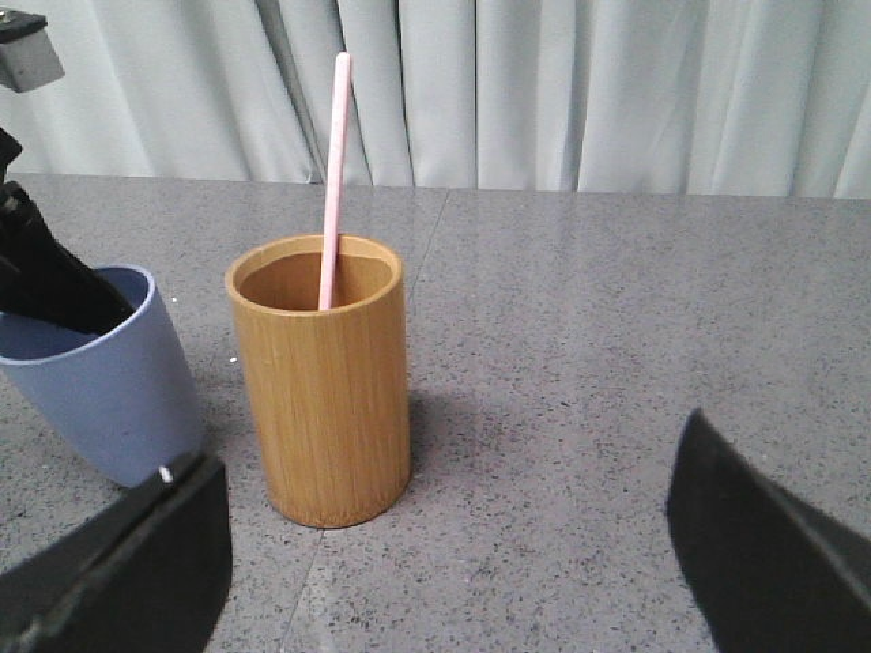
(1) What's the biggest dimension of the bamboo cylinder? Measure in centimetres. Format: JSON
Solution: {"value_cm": 14.9}
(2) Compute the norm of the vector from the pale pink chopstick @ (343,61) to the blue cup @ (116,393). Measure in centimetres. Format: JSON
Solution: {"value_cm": 19.7}
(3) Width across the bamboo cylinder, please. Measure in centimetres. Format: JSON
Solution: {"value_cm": 7.5}
